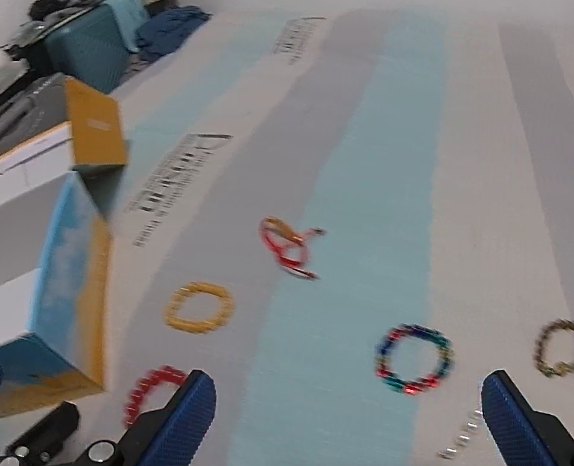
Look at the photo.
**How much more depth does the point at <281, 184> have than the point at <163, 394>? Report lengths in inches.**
7.2 inches

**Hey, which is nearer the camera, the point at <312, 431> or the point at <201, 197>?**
The point at <312, 431>

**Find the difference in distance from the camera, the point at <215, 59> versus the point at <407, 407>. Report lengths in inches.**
25.4 inches

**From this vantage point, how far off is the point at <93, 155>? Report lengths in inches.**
18.2 inches

